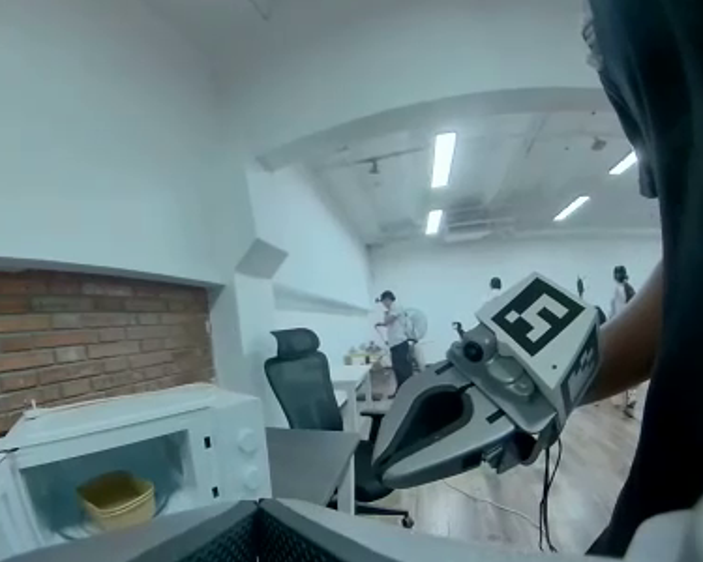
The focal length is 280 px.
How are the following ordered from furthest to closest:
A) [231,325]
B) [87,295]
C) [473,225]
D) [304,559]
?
[473,225] → [231,325] → [87,295] → [304,559]

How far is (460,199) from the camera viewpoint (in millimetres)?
5612

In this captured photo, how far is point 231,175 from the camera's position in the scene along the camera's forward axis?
1.481m

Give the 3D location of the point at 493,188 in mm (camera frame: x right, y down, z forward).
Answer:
(2570, -1699, 5246)

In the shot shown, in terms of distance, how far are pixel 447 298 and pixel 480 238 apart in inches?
59.67

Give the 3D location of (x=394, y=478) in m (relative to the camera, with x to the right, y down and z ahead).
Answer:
(0.039, 0.136, 0.175)

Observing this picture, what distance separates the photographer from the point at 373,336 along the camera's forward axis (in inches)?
220.21

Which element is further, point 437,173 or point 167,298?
point 437,173

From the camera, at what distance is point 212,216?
4.588 ft

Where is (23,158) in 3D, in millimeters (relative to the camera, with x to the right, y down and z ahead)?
(-858, -439, 460)

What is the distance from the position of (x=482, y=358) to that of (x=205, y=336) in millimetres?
1386

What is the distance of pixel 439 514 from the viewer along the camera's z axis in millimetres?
1222

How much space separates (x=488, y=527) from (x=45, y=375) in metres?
1.979

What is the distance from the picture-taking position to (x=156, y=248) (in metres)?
0.947

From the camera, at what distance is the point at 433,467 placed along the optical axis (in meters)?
0.174

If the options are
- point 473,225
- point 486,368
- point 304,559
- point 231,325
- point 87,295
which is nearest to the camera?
point 304,559

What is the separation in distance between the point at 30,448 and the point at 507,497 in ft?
6.698

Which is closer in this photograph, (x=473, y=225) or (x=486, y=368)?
(x=486, y=368)

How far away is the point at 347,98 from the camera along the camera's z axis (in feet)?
5.023

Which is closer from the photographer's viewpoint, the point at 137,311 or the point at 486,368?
the point at 486,368

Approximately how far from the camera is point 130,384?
779mm

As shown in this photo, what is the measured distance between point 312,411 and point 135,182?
1334mm

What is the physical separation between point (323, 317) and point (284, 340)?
7.548ft
